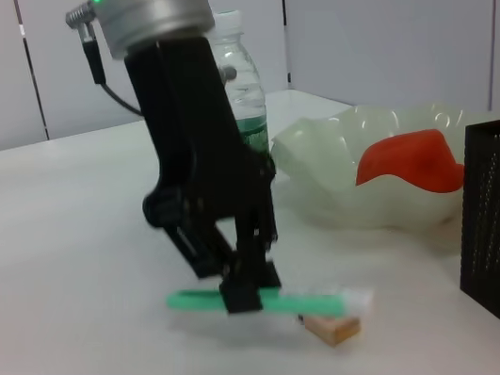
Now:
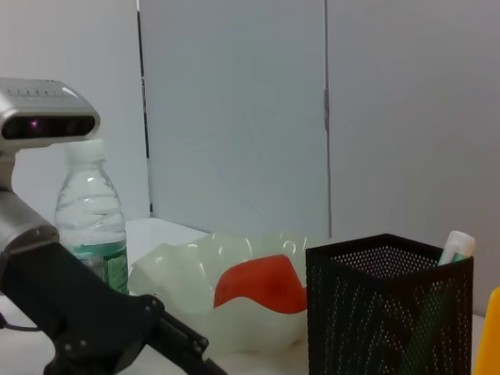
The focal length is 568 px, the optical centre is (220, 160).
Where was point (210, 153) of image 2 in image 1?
[353, 19]
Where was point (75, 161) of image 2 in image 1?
[213, 35]
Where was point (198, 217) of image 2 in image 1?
[339, 88]
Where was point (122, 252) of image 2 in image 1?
[263, 127]
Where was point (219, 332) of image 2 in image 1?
[361, 207]
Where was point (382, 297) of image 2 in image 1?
out of view
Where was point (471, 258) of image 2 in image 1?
out of view
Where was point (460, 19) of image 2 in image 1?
out of view
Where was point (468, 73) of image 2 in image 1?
out of view
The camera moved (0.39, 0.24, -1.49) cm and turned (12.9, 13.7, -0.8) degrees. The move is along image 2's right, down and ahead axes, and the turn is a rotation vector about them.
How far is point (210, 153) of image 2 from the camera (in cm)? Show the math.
Same point in image 1: (353, 19)
Lens distortion: small
With the camera's turn undone = (353, 19) rotated by (-12.9, -13.7, 0.8) degrees = (213, 153)
Disparity in x = 213 - 210 = 3 px, too small to triangulate
Depth by eye ≈ 83.8 cm
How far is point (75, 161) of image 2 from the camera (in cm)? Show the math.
Same point in image 1: (213, 35)
Lens distortion: small
With the camera's turn undone = (213, 35) rotated by (-12.9, -13.7, 0.8) degrees = (76, 163)
Disparity in y = 163 - 161 = 2 px, too small to triangulate
Depth by eye ≈ 47.8 cm
